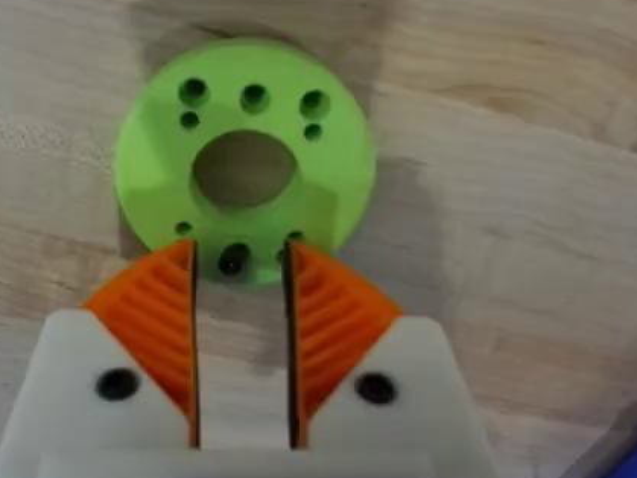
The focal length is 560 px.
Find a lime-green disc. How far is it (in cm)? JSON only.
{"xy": [244, 84], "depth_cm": 17.3}
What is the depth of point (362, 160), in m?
0.19
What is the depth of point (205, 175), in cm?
20.7
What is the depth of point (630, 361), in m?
0.27
